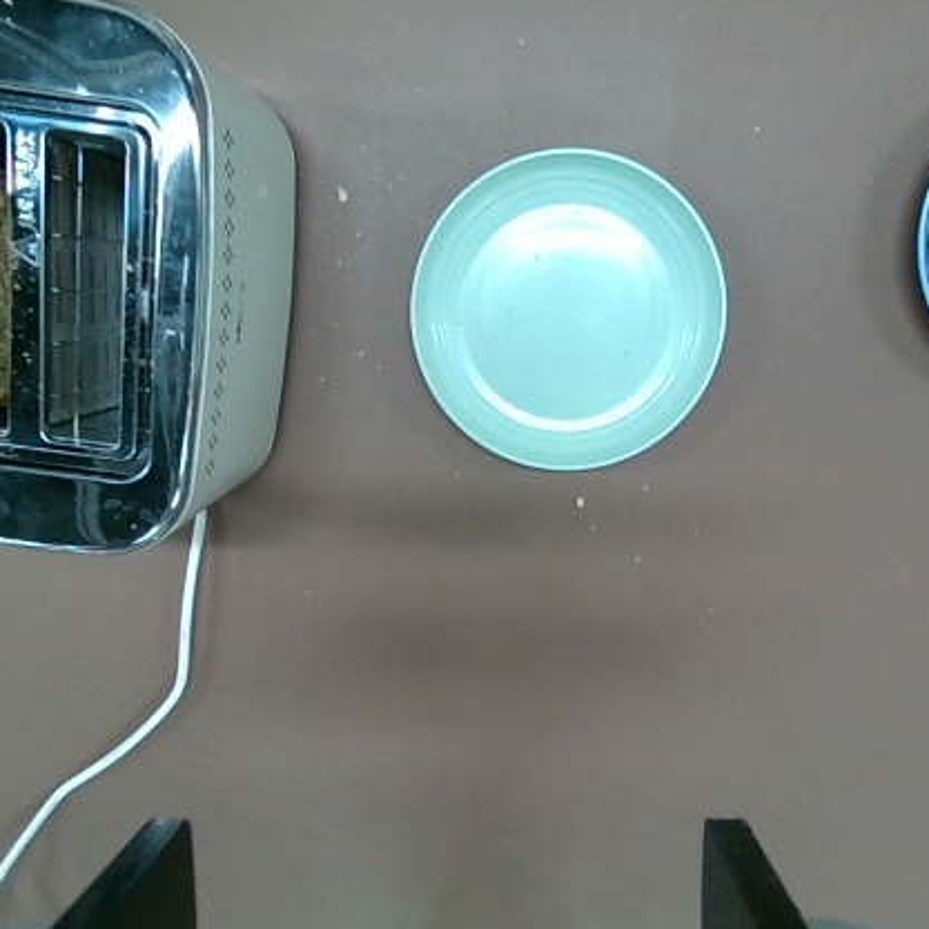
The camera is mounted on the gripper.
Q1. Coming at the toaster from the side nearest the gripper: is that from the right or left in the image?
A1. right

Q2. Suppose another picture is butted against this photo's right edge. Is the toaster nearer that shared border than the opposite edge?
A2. no

